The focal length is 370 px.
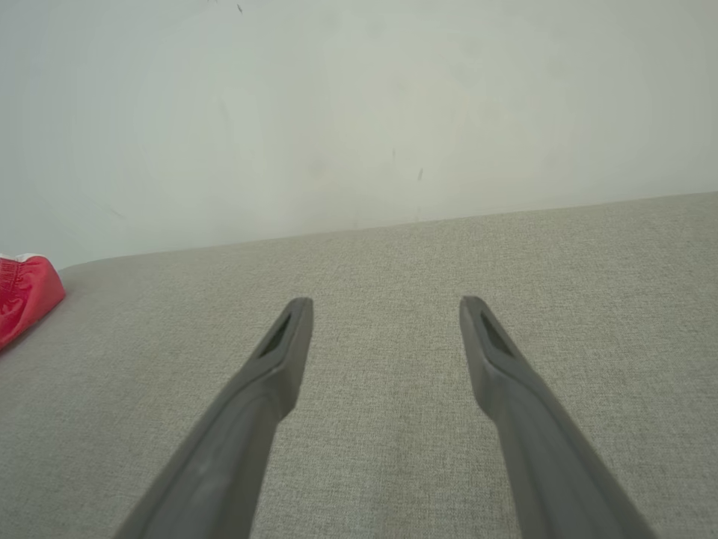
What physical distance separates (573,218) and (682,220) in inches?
3.55

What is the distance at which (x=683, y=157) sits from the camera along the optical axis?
0.41 m

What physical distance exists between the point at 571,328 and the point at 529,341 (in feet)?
0.10

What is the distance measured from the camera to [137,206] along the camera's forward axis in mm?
666

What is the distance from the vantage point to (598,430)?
170mm

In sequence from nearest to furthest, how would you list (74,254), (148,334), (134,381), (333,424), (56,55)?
(333,424) → (134,381) → (148,334) → (56,55) → (74,254)

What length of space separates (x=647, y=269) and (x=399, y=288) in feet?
0.61

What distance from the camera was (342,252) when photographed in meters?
0.38

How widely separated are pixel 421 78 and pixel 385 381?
37.6 centimetres

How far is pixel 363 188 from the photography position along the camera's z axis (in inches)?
21.46

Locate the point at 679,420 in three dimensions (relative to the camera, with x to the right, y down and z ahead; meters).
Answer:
(0.158, 0.075, 0.162)

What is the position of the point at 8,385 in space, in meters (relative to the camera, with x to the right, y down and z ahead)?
(-0.304, 0.101, 0.332)

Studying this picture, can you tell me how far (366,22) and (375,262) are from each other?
0.29 metres

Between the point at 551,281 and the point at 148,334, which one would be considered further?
the point at 148,334

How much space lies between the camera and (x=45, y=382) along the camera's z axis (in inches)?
12.59

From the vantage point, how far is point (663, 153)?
41.6cm

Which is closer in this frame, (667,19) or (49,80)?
(667,19)

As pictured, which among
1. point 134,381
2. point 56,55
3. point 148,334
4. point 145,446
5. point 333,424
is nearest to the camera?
point 333,424

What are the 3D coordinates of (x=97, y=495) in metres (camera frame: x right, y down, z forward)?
(-0.153, 0.132, 0.221)

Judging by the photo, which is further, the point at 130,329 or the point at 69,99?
the point at 69,99

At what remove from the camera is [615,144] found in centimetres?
42.6

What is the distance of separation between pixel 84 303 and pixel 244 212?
0.26 metres

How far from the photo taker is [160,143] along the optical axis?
22.87 inches
